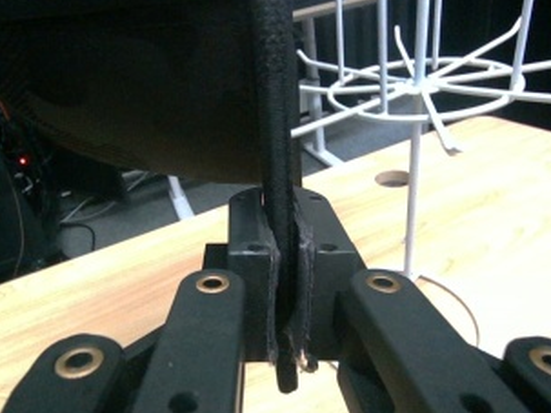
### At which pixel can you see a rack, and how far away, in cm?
(x=420, y=84), 23 cm

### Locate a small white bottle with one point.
I can't spot any small white bottle.

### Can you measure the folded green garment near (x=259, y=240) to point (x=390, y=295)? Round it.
I'd need a view that shows the folded green garment, and this one doesn't.

